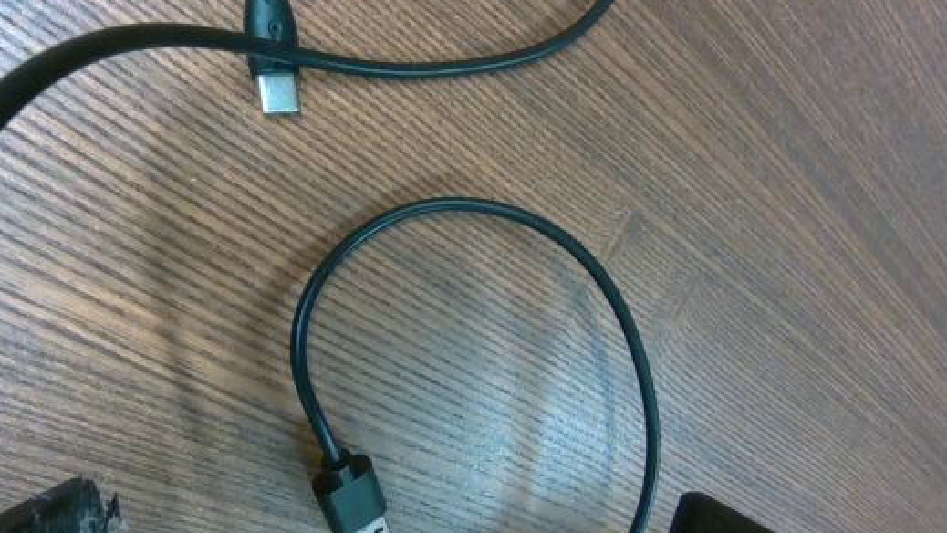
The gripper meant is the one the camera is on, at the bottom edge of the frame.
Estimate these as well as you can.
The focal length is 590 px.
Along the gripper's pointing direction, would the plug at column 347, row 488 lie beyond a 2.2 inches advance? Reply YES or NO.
NO

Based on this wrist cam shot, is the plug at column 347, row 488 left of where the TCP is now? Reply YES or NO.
YES

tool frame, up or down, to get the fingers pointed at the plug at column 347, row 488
down

